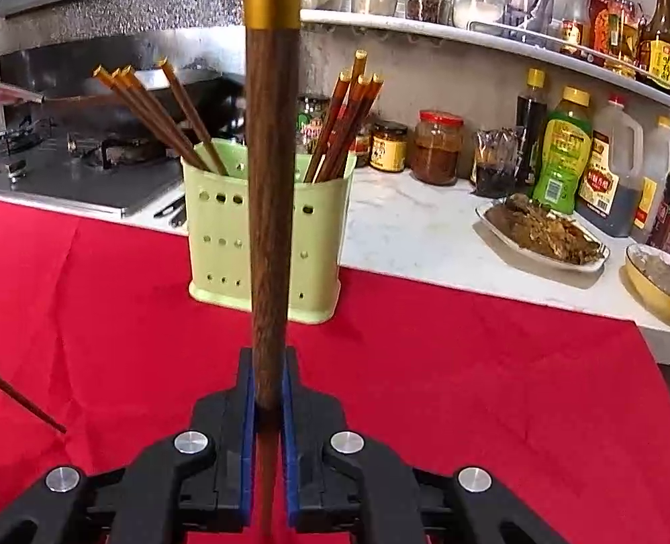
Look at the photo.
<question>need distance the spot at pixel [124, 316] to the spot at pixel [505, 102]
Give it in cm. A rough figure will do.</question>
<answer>~75 cm.</answer>
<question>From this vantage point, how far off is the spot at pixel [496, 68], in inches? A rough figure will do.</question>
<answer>~27 in.</answer>
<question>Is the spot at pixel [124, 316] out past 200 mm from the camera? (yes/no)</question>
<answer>Yes.</answer>
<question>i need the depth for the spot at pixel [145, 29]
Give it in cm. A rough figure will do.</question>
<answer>~75 cm.</answer>
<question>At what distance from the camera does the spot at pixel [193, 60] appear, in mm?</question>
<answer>~780 mm.</answer>
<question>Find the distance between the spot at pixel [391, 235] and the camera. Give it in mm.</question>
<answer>~554 mm.</answer>
